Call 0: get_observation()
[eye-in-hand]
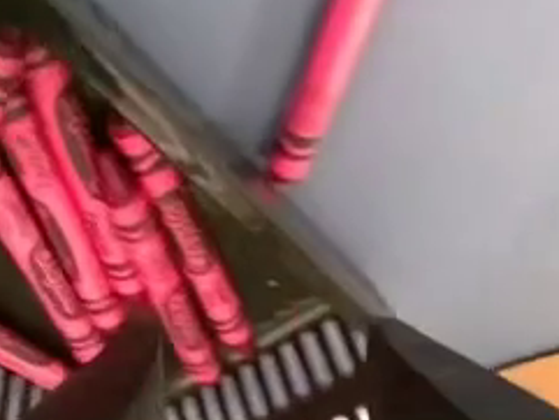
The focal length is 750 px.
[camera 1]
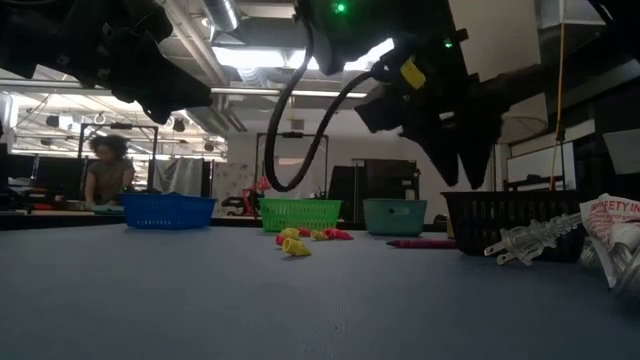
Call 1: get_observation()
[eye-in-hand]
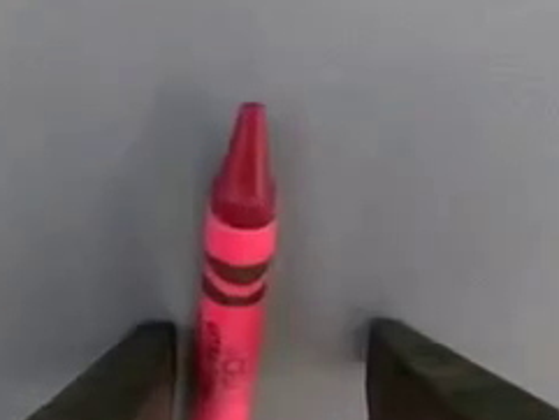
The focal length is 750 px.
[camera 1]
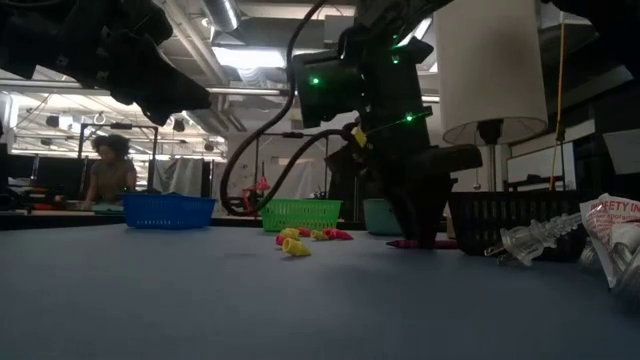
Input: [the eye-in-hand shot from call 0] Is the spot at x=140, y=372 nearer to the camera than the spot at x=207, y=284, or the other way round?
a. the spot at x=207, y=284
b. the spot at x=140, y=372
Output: b.
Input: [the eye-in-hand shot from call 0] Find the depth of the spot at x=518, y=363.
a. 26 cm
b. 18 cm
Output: a.
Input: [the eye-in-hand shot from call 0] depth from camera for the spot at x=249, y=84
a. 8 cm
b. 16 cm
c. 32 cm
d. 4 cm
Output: b.
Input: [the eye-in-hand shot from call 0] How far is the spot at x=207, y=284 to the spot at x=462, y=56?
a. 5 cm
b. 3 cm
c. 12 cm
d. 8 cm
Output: d.
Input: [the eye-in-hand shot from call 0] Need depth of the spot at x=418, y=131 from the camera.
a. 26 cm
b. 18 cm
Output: b.
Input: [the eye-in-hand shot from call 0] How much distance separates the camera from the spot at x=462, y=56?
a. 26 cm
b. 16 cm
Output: b.
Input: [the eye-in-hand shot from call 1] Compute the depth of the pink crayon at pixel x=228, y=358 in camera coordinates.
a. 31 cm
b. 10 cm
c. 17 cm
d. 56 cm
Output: b.
